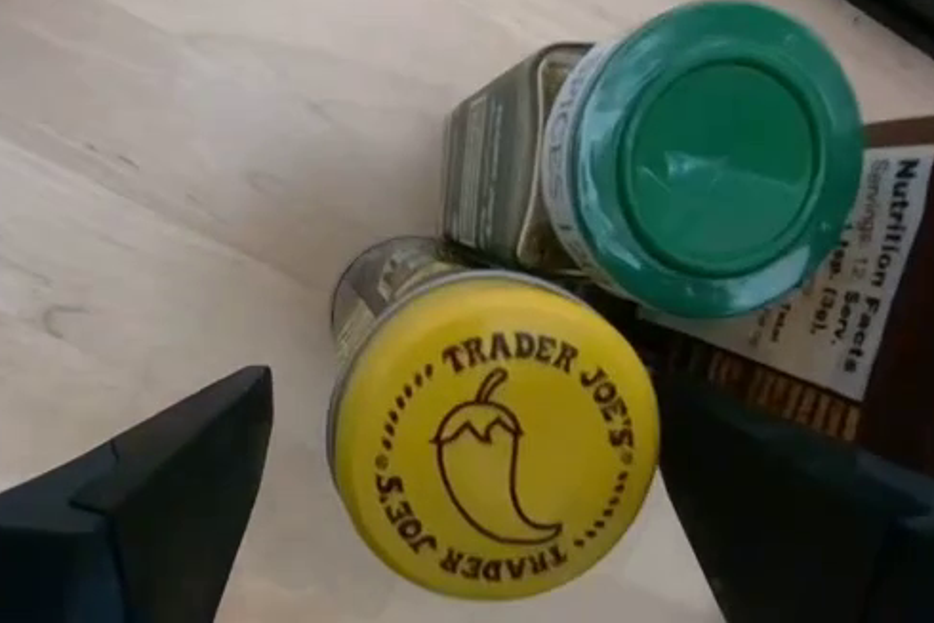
As the camera sees it, how much left or right, up or down, and forward or back does the green-lidded jar at (717, 143) need to travel to get to the yellow-lidded jar at (494, 431)? I need it in cm.
3.2 centimetres to the left, 4.1 centimetres down, 0.0 centimetres forward
To get the brown spice packet at (913, 300) to the green-lidded jar at (717, 143), which way does it have to go in the frame: down or up?
Up
If you use the yellow-lidded jar at (494, 431) as a reference, is the brown spice packet at (913, 300) on the left or the right in the photo?
Right
